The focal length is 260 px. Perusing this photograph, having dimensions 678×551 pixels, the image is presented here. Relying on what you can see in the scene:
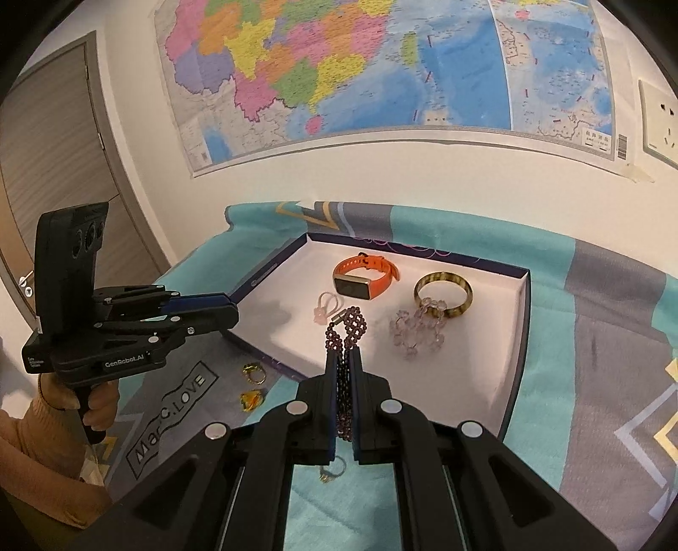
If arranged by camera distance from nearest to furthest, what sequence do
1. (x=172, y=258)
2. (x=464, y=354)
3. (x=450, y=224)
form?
1. (x=464, y=354)
2. (x=450, y=224)
3. (x=172, y=258)

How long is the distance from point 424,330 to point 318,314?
111 mm

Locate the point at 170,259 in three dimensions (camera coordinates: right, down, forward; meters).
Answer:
(-0.986, -0.195, 1.261)

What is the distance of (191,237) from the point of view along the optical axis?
927 millimetres

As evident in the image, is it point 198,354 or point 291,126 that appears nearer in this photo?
point 198,354

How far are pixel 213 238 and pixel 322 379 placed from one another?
0.563 meters

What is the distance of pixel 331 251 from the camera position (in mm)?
356

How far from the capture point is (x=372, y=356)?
22.3cm

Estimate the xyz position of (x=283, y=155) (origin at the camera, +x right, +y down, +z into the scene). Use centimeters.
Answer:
(-10.3, -24.7, 41.2)

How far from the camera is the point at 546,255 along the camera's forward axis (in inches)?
9.36

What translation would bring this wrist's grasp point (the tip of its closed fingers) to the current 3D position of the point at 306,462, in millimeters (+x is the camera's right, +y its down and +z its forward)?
(-12, 14, -63)

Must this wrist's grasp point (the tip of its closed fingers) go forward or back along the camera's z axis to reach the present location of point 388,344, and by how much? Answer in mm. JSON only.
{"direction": "forward", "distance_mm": 99}

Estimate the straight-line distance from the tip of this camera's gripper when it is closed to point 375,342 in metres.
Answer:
0.110

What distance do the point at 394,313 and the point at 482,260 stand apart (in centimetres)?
11.0

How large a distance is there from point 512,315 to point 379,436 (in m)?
0.216

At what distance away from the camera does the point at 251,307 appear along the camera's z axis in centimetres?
30.3

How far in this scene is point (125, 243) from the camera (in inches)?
39.47

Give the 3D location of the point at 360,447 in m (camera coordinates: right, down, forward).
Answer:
(0.006, 0.044, 0.065)

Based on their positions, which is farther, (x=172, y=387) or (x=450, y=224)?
(x=450, y=224)

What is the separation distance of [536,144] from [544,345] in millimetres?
213

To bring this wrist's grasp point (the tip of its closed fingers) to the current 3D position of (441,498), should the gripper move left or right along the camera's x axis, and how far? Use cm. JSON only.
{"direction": "right", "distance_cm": 2.1}

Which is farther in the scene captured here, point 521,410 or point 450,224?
point 450,224

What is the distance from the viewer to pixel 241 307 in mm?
299

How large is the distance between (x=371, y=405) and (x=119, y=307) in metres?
0.204

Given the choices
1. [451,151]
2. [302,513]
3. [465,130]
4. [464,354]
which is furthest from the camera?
[451,151]

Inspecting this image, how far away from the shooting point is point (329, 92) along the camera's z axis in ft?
0.938

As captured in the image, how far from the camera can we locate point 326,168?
0.382 meters
